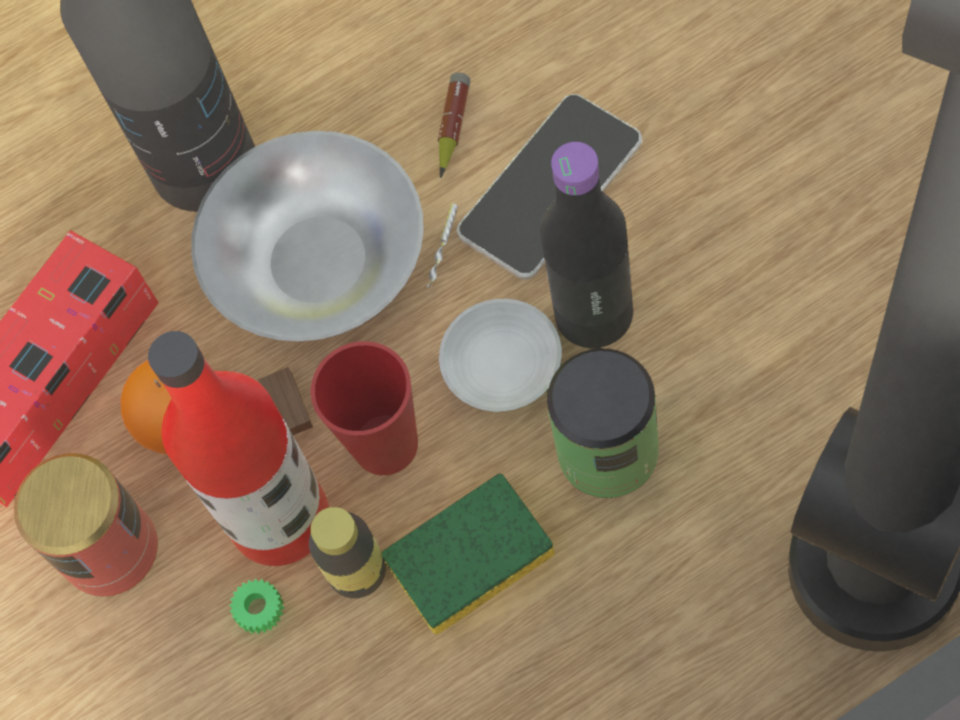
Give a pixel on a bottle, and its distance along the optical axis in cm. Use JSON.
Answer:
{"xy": [236, 453], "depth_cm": 117.7}

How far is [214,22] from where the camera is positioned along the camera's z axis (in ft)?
5.103

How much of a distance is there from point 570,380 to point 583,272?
7.6cm

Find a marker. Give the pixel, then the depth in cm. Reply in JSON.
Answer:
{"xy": [452, 117], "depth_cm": 147.4}

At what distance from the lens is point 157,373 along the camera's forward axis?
43.09 inches

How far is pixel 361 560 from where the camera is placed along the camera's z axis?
1.281m

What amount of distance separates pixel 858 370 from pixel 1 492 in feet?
2.104

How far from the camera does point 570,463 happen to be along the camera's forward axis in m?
1.307

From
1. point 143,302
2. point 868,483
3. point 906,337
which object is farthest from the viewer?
point 143,302

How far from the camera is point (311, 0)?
1553mm

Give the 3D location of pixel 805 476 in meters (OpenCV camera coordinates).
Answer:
(0.235, 0.084, 1.340)

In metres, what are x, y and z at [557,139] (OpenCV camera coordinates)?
(0.061, -0.174, 1.465)

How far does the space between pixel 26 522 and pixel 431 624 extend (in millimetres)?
288

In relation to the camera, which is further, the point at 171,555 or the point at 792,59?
the point at 792,59

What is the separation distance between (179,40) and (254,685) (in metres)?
0.458

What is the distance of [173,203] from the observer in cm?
148.2

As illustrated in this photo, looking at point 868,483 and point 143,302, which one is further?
point 143,302

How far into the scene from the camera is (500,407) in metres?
1.368

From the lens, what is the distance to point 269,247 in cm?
145.9
